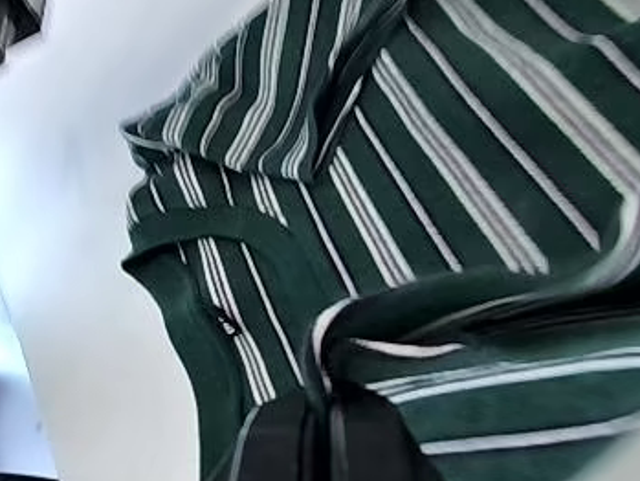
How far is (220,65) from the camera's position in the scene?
0.31 m

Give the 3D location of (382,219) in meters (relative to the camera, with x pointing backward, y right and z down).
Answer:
(-0.219, 0.024, -0.008)

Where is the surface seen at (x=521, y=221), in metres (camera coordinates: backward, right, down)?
(-0.181, 0.066, -0.006)

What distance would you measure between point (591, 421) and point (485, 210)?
80 millimetres

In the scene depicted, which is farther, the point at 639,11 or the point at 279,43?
the point at 279,43

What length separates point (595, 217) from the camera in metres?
0.17

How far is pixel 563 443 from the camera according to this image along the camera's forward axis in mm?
140

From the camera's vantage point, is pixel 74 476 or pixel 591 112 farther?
pixel 74 476

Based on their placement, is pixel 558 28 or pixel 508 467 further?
pixel 558 28

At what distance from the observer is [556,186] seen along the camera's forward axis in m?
0.18

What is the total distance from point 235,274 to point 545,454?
15.7 centimetres

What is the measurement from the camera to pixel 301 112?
10.26 inches

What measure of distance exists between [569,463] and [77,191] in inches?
13.59

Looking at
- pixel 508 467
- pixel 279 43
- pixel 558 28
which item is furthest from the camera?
pixel 279 43

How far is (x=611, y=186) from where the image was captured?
0.17m

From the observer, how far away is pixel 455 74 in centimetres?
22.2

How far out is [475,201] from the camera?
19.6 cm

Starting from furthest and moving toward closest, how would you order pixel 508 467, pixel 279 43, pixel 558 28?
1. pixel 279 43
2. pixel 558 28
3. pixel 508 467

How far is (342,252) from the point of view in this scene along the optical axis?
225 mm

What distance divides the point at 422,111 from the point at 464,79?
19mm

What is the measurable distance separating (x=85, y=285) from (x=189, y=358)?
120 mm

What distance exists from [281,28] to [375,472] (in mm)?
256

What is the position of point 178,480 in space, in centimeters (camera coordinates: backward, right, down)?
(-24.2, -6.4, 10.8)
